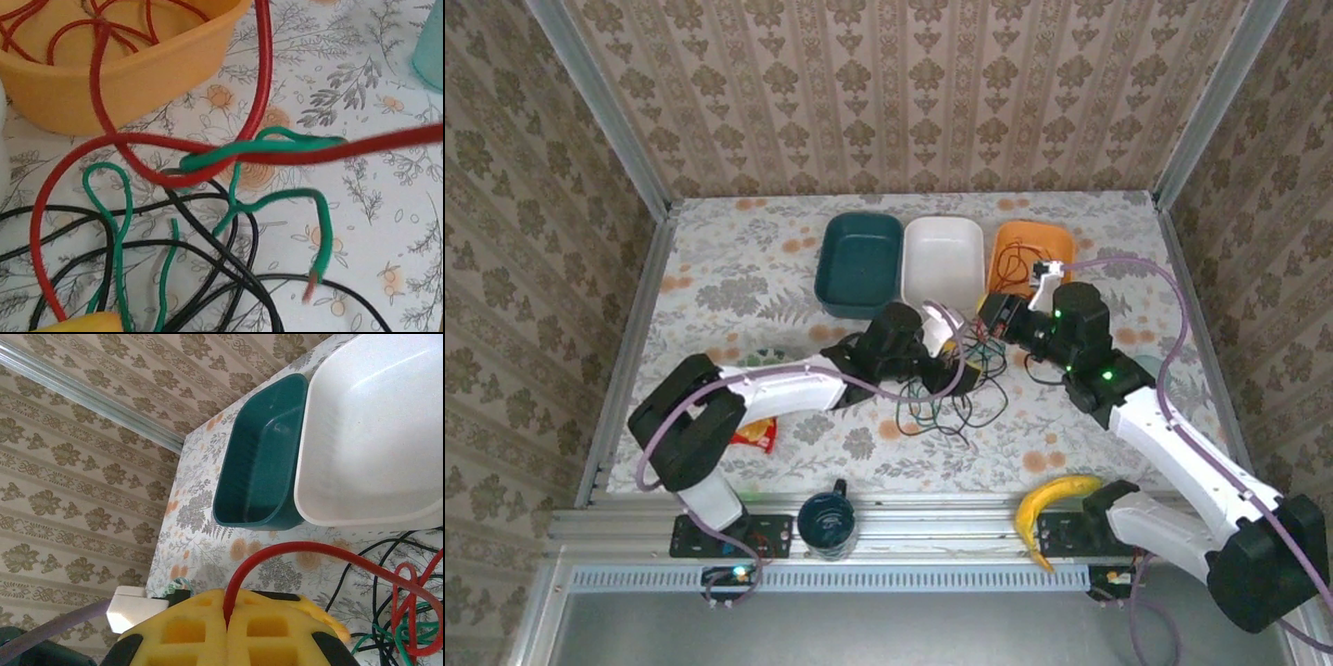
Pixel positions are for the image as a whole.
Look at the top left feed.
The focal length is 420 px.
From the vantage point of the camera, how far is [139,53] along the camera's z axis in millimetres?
212

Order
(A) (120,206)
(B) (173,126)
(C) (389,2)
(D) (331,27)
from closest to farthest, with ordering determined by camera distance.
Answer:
1. (A) (120,206)
2. (B) (173,126)
3. (D) (331,27)
4. (C) (389,2)

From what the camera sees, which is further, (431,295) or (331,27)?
(331,27)

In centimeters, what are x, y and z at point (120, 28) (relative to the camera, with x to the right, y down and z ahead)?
(-7.0, -9.6, 30.8)

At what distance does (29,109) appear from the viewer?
0.754ft

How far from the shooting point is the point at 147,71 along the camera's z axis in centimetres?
22.4

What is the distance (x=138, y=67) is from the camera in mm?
213

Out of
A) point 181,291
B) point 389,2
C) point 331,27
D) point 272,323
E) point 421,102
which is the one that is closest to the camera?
point 272,323

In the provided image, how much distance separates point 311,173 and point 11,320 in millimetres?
179

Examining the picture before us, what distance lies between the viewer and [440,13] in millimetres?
296

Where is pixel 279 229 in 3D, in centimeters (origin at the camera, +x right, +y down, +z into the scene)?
(3.4, 3.7, 24.4)

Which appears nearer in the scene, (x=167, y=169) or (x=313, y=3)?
(x=167, y=169)

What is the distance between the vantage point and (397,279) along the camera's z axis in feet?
0.773

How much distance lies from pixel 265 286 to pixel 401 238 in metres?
0.095

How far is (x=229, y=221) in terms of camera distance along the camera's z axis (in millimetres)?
239

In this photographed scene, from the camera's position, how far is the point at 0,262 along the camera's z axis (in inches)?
8.37

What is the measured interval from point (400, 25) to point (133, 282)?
327 mm

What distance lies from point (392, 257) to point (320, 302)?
5.6cm

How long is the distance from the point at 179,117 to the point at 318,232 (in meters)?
0.114

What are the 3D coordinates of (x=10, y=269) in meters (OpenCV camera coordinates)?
(-0.099, 0.049, 0.211)

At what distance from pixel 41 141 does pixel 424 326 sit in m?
0.240

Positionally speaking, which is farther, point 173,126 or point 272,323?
point 173,126

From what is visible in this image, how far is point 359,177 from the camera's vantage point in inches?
10.76
